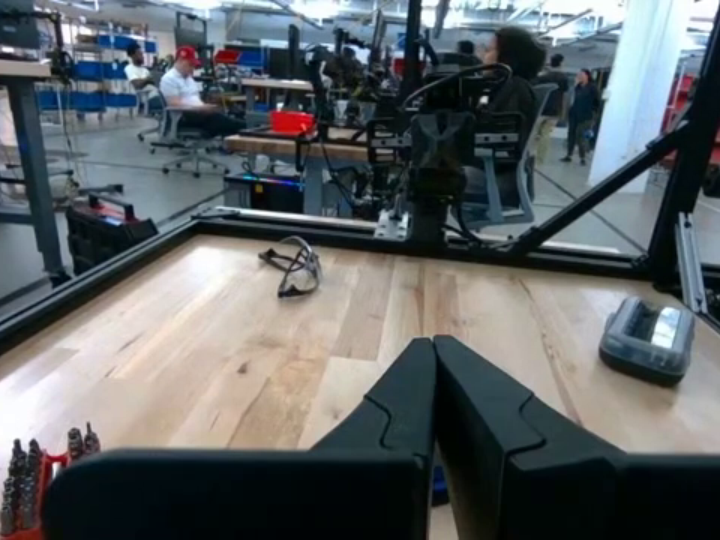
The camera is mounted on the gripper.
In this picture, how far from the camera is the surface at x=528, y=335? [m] 0.520m
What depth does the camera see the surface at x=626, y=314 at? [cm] 51.0cm
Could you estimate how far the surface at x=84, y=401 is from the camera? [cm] 38.0cm
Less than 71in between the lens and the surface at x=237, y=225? Yes
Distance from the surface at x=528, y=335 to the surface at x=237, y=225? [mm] 477mm
